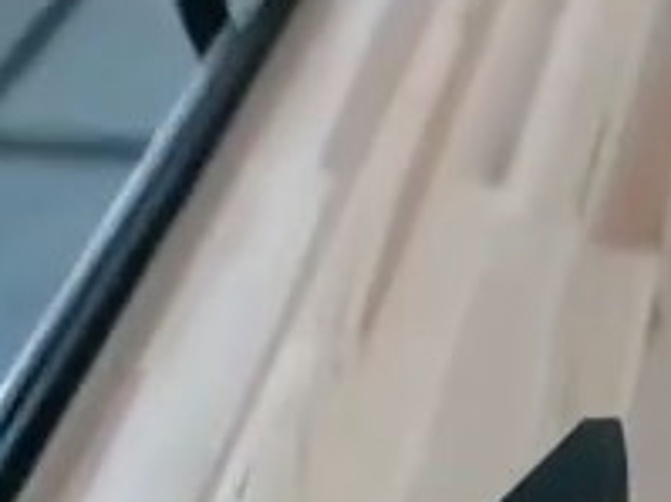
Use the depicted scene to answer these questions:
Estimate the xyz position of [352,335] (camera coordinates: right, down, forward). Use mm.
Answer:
(10, 42, 553)

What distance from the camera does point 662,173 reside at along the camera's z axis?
561 millimetres

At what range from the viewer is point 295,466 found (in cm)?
51.0

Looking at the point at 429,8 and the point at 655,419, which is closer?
the point at 655,419

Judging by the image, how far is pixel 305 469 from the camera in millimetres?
506

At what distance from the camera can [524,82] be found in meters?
0.646

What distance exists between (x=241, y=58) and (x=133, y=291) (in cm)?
18.3

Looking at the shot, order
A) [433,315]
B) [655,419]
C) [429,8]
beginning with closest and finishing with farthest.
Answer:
[655,419]
[433,315]
[429,8]

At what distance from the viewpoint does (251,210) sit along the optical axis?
0.640 metres

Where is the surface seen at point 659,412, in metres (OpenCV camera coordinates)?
(0.141, 0.071, 0.463)

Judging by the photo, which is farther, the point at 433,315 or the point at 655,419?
the point at 433,315

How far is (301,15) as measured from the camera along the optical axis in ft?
2.503

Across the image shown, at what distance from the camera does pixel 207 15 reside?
0.791 m

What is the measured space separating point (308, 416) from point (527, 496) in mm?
445

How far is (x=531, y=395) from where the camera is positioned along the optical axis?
49.3 centimetres

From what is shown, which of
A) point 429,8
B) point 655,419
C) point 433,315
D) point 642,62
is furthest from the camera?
point 429,8

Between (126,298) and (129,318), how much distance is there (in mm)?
16

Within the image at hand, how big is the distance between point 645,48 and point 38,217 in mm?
1845

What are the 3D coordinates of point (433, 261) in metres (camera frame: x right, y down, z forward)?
(0.052, 0.005, 0.570)

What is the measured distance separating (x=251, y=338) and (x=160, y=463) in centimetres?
7.6

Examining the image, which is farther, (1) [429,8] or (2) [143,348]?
(1) [429,8]

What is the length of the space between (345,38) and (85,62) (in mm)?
2020

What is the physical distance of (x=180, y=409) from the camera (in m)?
0.554
